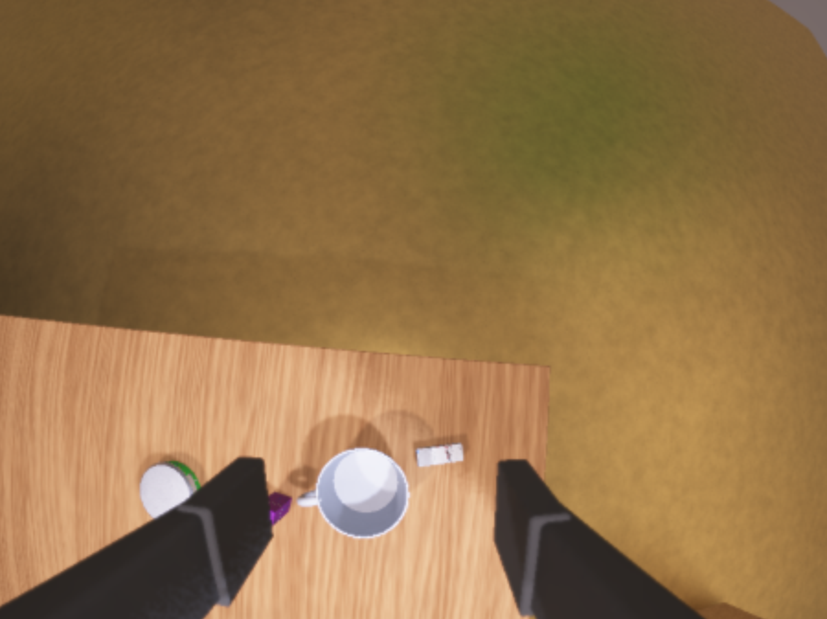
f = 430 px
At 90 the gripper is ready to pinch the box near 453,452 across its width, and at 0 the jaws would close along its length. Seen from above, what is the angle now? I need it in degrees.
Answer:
7 degrees.
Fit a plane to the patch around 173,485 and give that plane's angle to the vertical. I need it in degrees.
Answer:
89 degrees.
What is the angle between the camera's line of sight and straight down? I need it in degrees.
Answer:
15 degrees.
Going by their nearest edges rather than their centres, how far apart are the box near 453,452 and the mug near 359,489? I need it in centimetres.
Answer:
2.4 cm.
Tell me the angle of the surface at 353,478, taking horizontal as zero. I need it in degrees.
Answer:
0 degrees.
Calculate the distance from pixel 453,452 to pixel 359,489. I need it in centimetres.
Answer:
12.7 cm.
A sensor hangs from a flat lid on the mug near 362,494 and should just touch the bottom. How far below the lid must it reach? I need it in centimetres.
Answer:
8.9 cm.
